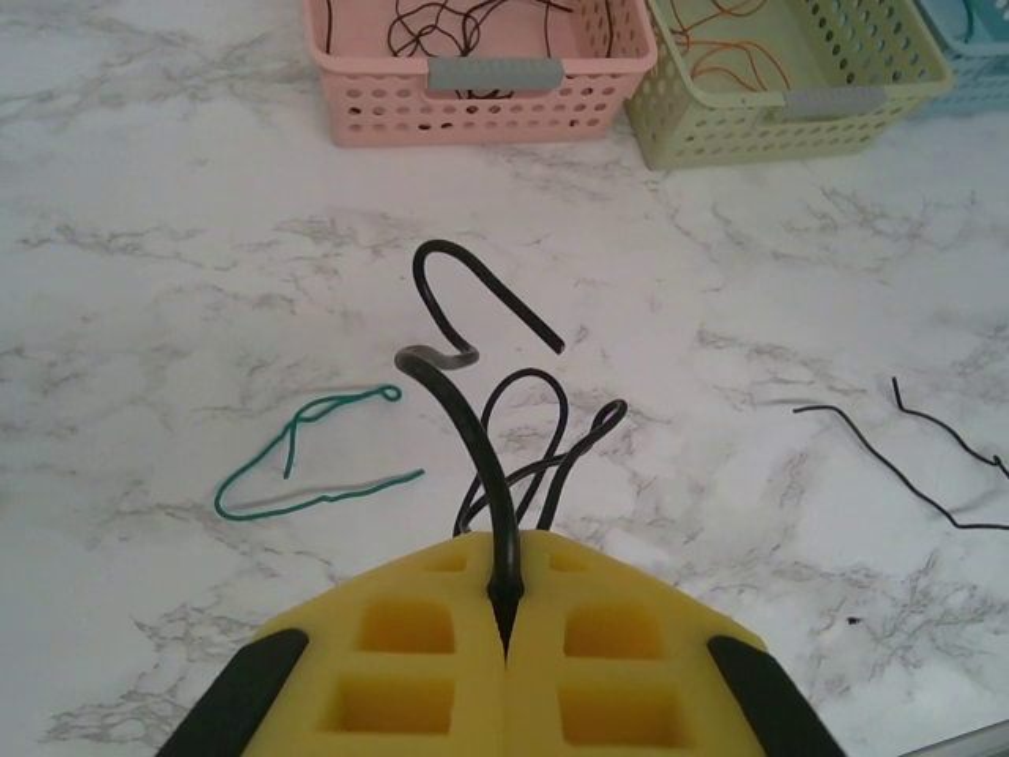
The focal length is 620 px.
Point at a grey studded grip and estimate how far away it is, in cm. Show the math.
Pixel: (450, 74)
Edge pixels: (429, 74), (563, 74)
Apparent size = 563 − 429 = 134 px
Actual size ≈ 7.8 cm
Depth = focal length × actual size / apparent size = 620 × 7.8 / 134 = 36.1 cm
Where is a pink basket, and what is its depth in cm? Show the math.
Pixel: (387, 101)
Edge pixels: (320, 73), (644, 73)
Apparent size = 644 − 320 = 324 px
Actual size ≈ 19.1 cm
Depth = focal length × actual size / apparent size = 620 × 19.1 / 324 = 36.5 cm
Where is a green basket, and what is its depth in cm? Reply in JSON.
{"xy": [863, 63], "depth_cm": 48.0}
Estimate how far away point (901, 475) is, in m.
0.399
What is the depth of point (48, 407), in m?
0.324
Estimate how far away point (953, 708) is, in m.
0.354
